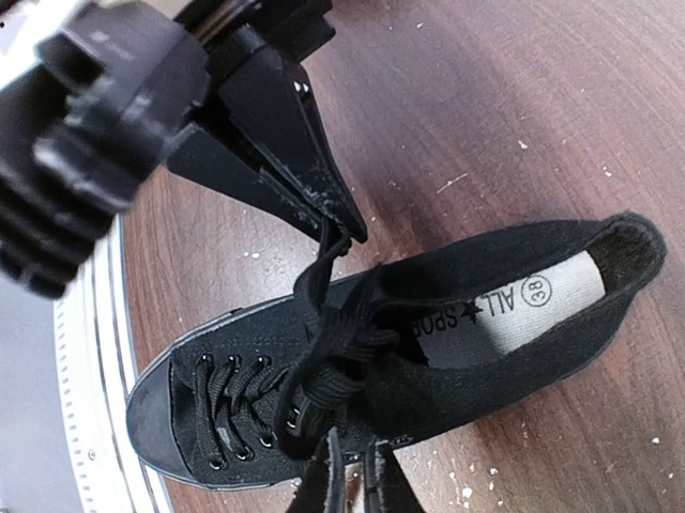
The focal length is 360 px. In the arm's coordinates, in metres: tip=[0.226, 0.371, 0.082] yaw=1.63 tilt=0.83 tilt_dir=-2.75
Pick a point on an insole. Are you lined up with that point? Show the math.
Insole: at (478, 330)
Spot straight below the gripper: (373, 439)
Gap right in the picture ≈ 0.035 m
Gap up in the picture ≈ 0.037 m
Picture right, in the arm's axes = (cos(yaw), sin(yaw)) = (cos(1.63), sin(1.63)) = (-0.059, 0.998)
Picture up, in the arm's axes = (-sin(yaw), cos(yaw)) = (-0.998, -0.059)
Move = gap right * picture right + gap up * picture up = 0.035 * (-0.059, 0.998) + 0.037 * (-0.998, -0.059) = (-0.039, 0.033) m
Goal = tip + move = (0.226, 0.371) + (-0.039, 0.033) = (0.187, 0.404) m
Distance to move = sqrt((-0.039)^2 + 0.033^2) = 0.051 m
Lined up (within 0.02 m)? 0.051 >= 0.02, so no
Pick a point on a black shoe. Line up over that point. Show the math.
Black shoe: at (422, 344)
Spot straight below the gripper: (373, 439)
Gap right in the picture ≈ 0.013 m
Gap up in the picture ≈ 0.033 m
Picture right, in the arm's axes = (cos(yaw), sin(yaw)) = (cos(1.63), sin(1.63)) = (-0.059, 0.998)
Picture up, in the arm's axes = (-sin(yaw), cos(yaw)) = (-0.998, -0.059)
Move = gap right * picture right + gap up * picture up = 0.013 * (-0.059, 0.998) + 0.033 * (-0.998, -0.059) = (-0.034, 0.011) m
Goal = tip + move = (0.226, 0.371) + (-0.034, 0.011) = (0.192, 0.382) m
Distance to move = sqrt((-0.034)^2 + 0.011^2) = 0.036 m
Lined up to begin with (within 0.02 m)? 0.036 >= 0.02, so no
